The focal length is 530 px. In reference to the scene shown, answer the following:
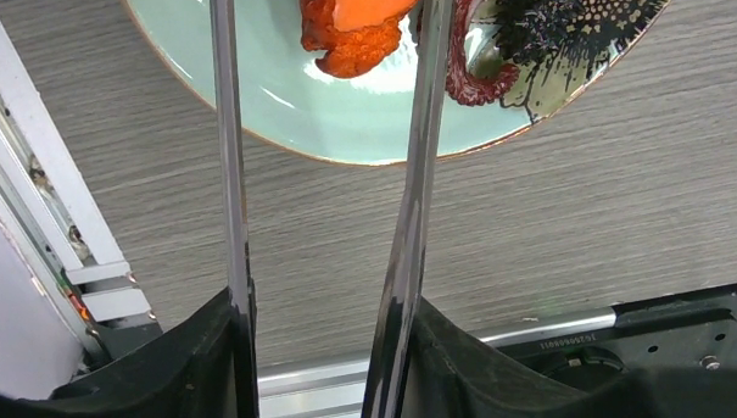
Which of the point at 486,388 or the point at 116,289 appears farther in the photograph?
the point at 116,289

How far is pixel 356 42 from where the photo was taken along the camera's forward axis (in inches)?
6.94

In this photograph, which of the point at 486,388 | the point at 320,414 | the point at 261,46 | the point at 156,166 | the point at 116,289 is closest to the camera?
the point at 486,388

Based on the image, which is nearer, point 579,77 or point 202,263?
point 579,77

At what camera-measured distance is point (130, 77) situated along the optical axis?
20.5cm

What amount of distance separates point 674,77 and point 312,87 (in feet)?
0.519

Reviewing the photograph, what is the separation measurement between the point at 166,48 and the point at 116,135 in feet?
0.197

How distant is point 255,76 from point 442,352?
0.135m

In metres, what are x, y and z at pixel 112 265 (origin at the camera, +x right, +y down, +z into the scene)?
(-0.139, 0.030, 0.274)

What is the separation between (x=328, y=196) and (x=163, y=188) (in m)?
0.076

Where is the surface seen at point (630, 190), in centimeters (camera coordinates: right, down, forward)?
(12.9, -0.9, 27.0)

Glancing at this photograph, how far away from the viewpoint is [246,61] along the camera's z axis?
0.624 feet

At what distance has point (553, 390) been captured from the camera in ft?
0.238

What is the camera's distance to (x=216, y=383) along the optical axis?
101 mm

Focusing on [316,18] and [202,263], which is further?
[202,263]

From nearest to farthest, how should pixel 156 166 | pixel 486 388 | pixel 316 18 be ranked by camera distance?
pixel 486 388 → pixel 316 18 → pixel 156 166

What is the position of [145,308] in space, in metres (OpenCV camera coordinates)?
(-0.130, 0.058, 0.294)

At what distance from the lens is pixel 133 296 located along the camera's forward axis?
288 mm

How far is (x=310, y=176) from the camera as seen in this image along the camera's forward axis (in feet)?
0.791

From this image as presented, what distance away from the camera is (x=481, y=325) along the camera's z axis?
313 millimetres

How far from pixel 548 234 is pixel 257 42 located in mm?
177

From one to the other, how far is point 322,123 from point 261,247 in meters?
0.085

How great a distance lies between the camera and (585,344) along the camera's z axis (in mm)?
320
